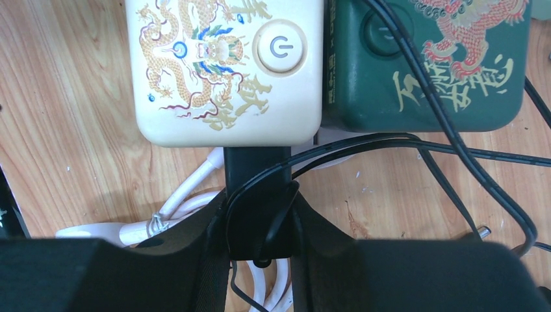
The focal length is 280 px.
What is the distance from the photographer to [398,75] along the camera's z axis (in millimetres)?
78

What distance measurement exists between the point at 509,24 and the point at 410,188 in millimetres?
117

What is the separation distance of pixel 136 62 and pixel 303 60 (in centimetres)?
4.7

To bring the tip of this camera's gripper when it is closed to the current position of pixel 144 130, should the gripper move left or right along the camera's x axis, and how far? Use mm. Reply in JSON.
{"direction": "left", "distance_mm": 32}

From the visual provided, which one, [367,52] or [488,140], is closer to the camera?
[367,52]

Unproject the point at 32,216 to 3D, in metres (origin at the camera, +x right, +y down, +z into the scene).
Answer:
(-0.151, 0.039, 0.173)

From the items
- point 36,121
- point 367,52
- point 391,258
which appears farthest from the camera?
point 36,121

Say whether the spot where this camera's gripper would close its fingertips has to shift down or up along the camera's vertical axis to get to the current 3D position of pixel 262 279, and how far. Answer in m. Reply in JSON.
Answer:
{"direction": "down", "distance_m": 0.060}

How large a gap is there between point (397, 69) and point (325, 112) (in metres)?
0.024

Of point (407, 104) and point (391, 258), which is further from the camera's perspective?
point (407, 104)

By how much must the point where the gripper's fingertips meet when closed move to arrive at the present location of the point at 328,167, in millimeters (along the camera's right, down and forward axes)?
(40, -11, 25)

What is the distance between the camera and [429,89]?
7.4cm

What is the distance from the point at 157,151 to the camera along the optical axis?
0.556 feet

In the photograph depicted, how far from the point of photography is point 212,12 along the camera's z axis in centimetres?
7.5

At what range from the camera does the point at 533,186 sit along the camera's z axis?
0.180m

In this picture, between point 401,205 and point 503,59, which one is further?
point 401,205

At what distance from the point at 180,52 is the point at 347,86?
0.155 feet

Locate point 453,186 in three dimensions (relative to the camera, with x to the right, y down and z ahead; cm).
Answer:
(11.6, 2.0, 17.8)

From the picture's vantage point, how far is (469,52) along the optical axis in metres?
0.079

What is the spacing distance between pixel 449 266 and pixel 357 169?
0.479 ft

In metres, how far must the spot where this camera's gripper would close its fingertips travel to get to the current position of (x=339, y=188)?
0.055

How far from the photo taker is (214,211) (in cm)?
10.3

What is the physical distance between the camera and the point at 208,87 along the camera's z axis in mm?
78

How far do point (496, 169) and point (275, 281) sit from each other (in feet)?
0.523

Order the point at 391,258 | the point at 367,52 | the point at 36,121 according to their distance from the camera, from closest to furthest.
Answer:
the point at 391,258 < the point at 367,52 < the point at 36,121

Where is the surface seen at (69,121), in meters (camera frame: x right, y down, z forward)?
(-0.122, -0.020, 0.165)

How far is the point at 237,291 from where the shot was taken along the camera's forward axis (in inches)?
7.03
